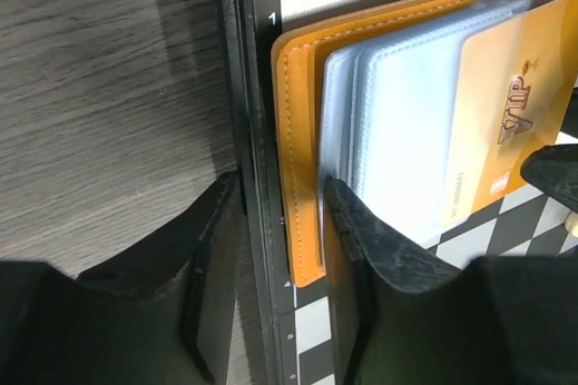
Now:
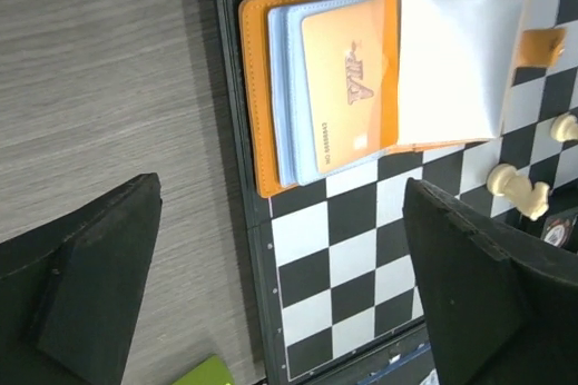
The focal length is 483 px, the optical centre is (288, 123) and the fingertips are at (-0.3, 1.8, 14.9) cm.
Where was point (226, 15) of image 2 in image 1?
[244, 54]
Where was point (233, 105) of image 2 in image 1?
[250, 189]
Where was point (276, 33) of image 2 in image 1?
[336, 90]
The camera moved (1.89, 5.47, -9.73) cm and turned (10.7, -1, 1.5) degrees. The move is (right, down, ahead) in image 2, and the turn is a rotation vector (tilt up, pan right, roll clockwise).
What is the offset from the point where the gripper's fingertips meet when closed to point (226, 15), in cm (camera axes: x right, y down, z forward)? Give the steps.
Same point in image 1: (244, 54)
Lens distortion: small
Without the rotation = (244, 54) rotated by (-10.7, 1, -1.5) degrees = (252, 146)
Shift in y = 146 − 15 = 131 px
Pixels from centre = 146 − 123 = 23 px
Depth = (focal length × move down − pixels from centre × move ahead) ÷ shift = (483 × 5.47 − 23 × (-9.73)) ÷ 131 = (2642.01 − (-223.79)) ÷ 131 = 2865.8 ÷ 131 = 21.9 cm
Right of the camera = (x − centre x) × depth ÷ focal length = (226 − 288) × 21.9 ÷ 483 = -2.8 cm
Down from the camera = (y − centre y) × depth ÷ focal length = (15 − 123) × 21.9 ÷ 483 = -4.9 cm
From the fingertips = (right, down, depth) − fingertips = (-2.8, -4.9, 21.9) − (-0.3, 1.8, 14.9) = (-2.5, -6.7, 7.0) cm
Between the fingers? no
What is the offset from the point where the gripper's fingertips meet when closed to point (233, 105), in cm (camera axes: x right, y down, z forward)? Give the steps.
Same point in image 1: (250, 189)
Lens distortion: small
Without the rotation = (250, 189) rotated by (-10.7, 1, -1.5) degrees = (260, 285)
Shift in y = 285 − 105 = 180 px
Pixels from centre = 285 − 123 = 162 px
Depth = (focal length × move down − pixels from centre × move ahead) ÷ shift = (483 × 5.47 − 162 × (-9.73)) ÷ 180 = (2642.01 − (-1576.26)) ÷ 180 = 4218.27 ÷ 180 = 23.4 cm
Right of the camera = (x − centre x) × depth ÷ focal length = (233 − 288) × 23.4 ÷ 483 = -2.7 cm
Down from the camera = (y − centre y) × depth ÷ focal length = (105 − 123) × 23.4 ÷ 483 = -0.9 cm
From the fingertips = (right, down, depth) − fingertips = (-2.7, -0.9, 23.4) − (-0.3, 1.8, 14.9) = (-2.4, -2.7, 8.5) cm
Between the fingers? no
